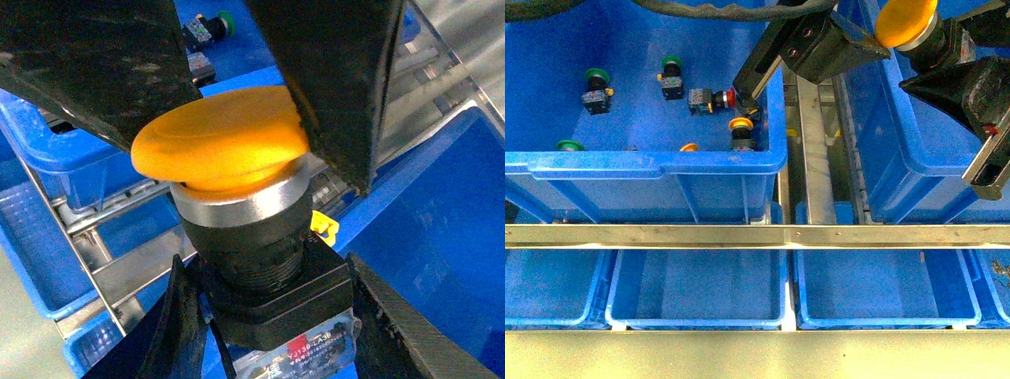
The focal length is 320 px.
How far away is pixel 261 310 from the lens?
0.072m

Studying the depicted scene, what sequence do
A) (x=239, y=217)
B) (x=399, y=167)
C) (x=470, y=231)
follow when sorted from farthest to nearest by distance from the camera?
(x=470, y=231) > (x=399, y=167) > (x=239, y=217)

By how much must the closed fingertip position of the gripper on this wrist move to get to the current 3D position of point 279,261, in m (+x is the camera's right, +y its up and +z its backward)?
(-0.002, 0.007, 0.029)

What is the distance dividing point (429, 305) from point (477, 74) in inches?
28.39

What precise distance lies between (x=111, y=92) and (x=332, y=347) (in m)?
0.087

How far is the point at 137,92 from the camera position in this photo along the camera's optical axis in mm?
83

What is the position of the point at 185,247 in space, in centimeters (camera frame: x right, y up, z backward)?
(-7.3, -5.8, -34.0)

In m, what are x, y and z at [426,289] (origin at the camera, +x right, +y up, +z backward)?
(0.278, -0.154, -0.499)

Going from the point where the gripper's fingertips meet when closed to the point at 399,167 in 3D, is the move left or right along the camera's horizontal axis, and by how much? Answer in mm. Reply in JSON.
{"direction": "right", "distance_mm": 133}

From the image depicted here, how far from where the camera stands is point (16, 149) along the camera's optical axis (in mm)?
168

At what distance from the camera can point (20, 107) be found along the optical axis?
170 millimetres

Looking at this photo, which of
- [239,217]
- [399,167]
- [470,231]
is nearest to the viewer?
[239,217]

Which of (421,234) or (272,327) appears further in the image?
(421,234)

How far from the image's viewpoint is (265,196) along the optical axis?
0.062 metres

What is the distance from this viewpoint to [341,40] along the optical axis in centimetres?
4.4

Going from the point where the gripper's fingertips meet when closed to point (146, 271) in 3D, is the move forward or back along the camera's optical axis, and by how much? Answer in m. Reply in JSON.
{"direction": "forward", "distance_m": 0.214}

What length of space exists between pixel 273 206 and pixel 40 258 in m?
0.858

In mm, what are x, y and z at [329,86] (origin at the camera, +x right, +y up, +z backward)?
(12, 17, -51)

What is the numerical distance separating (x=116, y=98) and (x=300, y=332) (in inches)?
2.94

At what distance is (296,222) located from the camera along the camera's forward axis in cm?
6.9

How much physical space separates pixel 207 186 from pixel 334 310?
0.046 metres

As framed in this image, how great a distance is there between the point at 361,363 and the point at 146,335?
53 mm

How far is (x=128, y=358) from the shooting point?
62mm

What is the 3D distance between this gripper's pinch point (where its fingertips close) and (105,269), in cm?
25.3

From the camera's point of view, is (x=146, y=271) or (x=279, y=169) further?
(x=146, y=271)

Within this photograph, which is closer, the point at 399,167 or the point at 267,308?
the point at 267,308

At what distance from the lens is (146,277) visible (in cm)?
31.3
